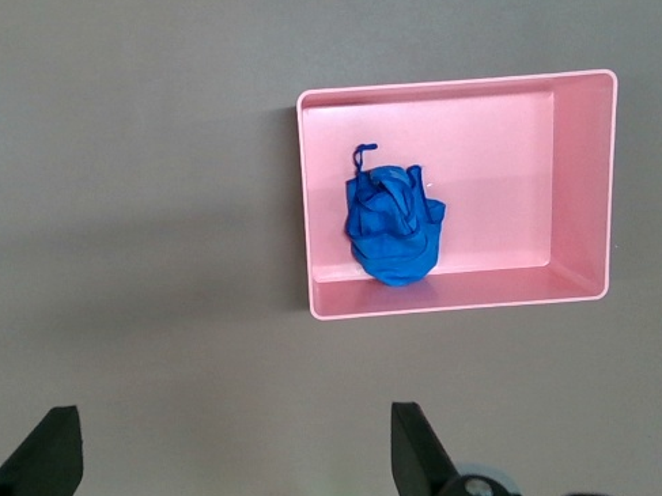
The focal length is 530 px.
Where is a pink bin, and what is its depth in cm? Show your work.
Location: (514, 151)
Endpoints: (304, 205), (611, 184)
Apparent size = √((611 - 304)² + (205 - 184)²) = 308 px
True size ≈ 33.0 cm
Distance from the camera = focal length × true size / apparent size = 530 × 33.0 / 308 = 56.8 cm
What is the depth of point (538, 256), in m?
0.650
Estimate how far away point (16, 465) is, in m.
0.117
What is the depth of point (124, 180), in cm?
63.2
